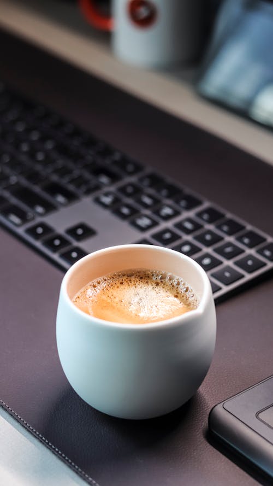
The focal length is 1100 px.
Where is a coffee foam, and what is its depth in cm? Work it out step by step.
Position in the image: (136, 296)
Opposite edges: (73, 299), (194, 295)
Apparent span = sqrt((194 - 73)^2 + (299 - 295)^2) = 121 px
Real span ≈ 6.7 cm
Distance = focal length * real span / apparent span = 1100 * 6.7 / 121 = 60.9 cm
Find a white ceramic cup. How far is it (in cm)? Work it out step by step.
Position in the image: (135, 347)
Opposite edges: (133, 244), (138, 418)
Apparent span = sqrt((138 - 133)^2 + (418 - 244)^2) = 174 px
Real span ≈ 9.0 cm
Distance = focal length * real span / apparent span = 1100 * 9.0 / 174 = 56.9 cm
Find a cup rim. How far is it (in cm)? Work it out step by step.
Position in the image: (144, 325)
Opposite edges: (60, 289), (210, 293)
Apparent span = sqrt((210 - 60)^2 + (293 - 289)^2) = 150 px
Real span ≈ 7.7 cm
Distance = focal length * real span / apparent span = 1100 * 7.7 / 150 = 56.5 cm
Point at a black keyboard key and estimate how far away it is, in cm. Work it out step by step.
Position in the image: (33, 200)
Opposite edges: (14, 189), (52, 210)
Apparent span = sqrt((52 - 14)^2 + (210 - 189)^2) = 43 px
Real span ≈ 3.1 cm
Distance = focal length * real span / apparent span = 1100 * 3.1 / 43 = 79.3 cm
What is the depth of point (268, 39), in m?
0.956
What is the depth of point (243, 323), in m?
0.676
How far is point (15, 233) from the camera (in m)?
0.767
